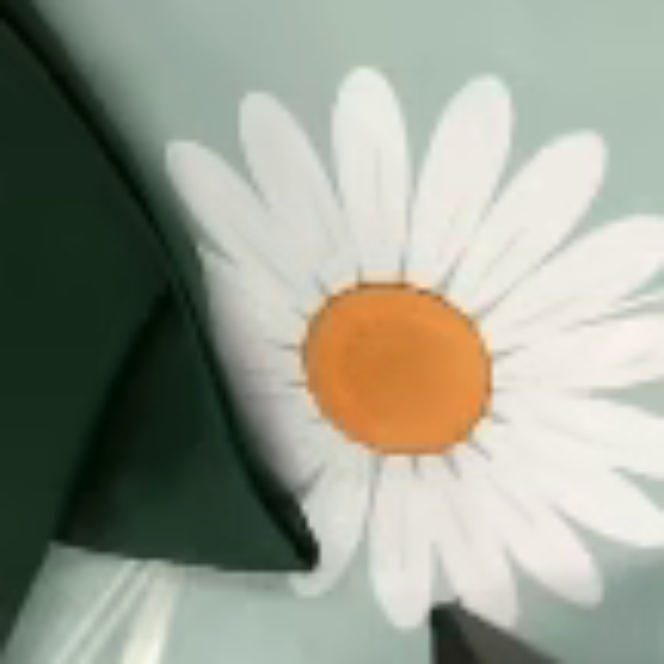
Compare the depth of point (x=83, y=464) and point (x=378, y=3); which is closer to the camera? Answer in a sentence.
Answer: Pretty sure it's point (x=378, y=3).
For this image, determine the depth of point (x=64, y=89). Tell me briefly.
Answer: About 28.6 centimetres from the camera.
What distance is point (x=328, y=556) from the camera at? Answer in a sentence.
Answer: The camera is 32.7 centimetres from point (x=328, y=556).
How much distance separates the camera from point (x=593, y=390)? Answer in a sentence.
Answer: That's 29.0 centimetres.
